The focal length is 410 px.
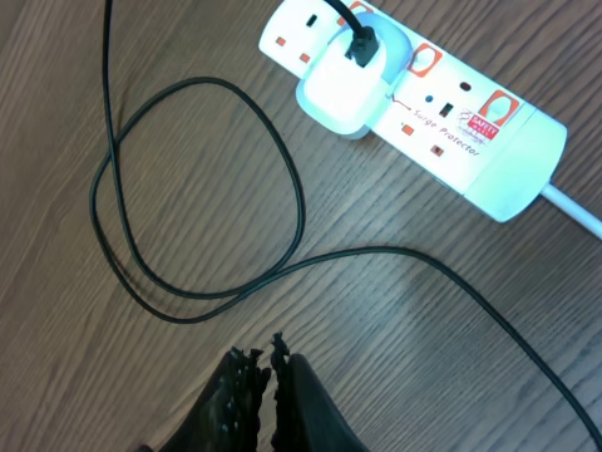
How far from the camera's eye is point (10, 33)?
0.388 meters

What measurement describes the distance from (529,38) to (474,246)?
13.4 centimetres

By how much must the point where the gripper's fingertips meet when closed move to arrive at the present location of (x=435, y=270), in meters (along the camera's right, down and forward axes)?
(0.098, -0.004, 0.189)

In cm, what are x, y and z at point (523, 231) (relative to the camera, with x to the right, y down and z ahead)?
(14.1, 0.4, 26.7)

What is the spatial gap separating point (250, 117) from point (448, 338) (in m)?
0.216

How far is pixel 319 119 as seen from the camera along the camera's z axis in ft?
0.818

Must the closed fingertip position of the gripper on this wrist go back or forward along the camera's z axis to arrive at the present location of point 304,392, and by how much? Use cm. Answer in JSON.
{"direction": "back", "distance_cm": 2.3}

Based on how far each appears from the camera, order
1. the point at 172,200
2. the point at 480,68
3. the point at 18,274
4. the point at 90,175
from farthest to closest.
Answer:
the point at 18,274
the point at 90,175
the point at 172,200
the point at 480,68

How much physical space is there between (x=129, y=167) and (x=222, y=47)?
5.19 inches

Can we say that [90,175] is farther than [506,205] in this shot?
Yes

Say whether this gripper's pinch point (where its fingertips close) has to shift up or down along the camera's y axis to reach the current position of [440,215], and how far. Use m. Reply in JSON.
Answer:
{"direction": "up", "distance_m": 0.042}

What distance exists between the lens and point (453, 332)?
0.283m

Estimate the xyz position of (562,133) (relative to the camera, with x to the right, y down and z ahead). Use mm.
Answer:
(148, -52, 239)

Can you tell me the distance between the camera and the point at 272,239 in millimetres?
317

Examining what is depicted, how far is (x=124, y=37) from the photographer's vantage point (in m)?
0.348

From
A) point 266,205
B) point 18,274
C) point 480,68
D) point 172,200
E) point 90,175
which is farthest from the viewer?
point 18,274

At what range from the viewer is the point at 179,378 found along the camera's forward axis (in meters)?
0.348

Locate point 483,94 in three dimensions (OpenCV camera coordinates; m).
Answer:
(0.108, -0.078, 0.248)

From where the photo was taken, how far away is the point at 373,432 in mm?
302

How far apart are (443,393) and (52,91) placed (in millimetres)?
428

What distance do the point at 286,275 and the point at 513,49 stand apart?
0.215 metres

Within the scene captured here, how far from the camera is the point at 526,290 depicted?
0.269m

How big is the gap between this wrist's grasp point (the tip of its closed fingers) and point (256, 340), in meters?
0.239

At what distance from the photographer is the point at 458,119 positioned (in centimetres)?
25.1

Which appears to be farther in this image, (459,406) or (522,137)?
(459,406)

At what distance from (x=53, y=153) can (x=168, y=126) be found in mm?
135

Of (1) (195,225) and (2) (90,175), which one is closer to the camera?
(1) (195,225)
